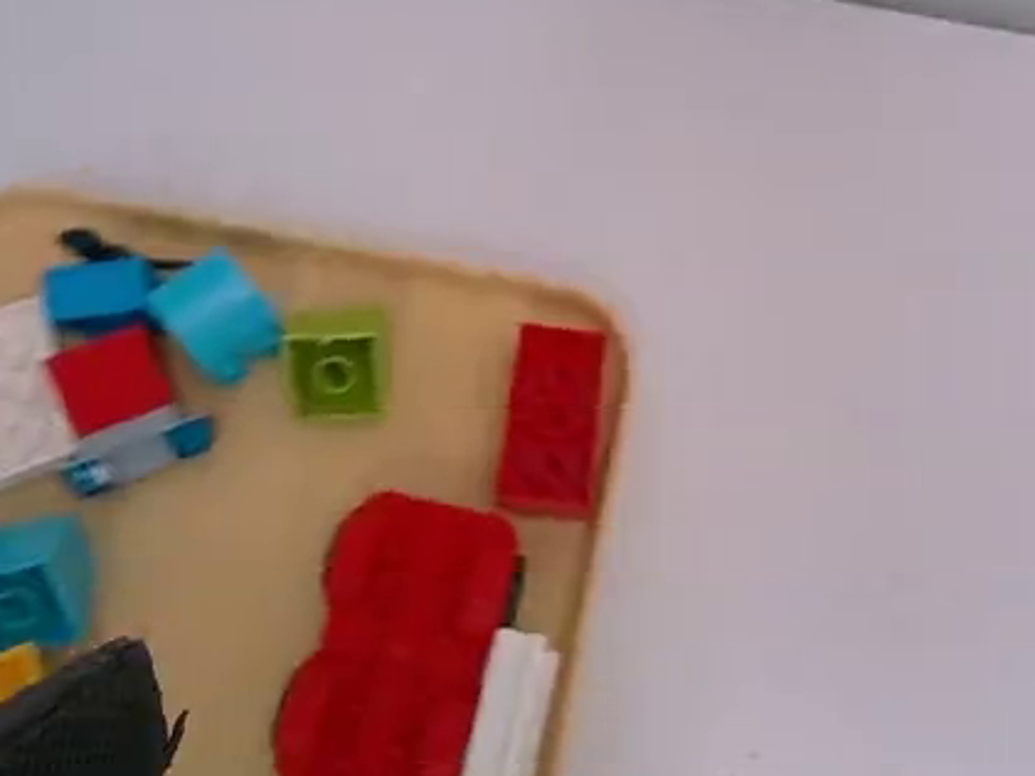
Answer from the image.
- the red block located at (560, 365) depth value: 33.7 cm
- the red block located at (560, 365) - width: 3.1 cm
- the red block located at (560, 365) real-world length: 6.6 cm
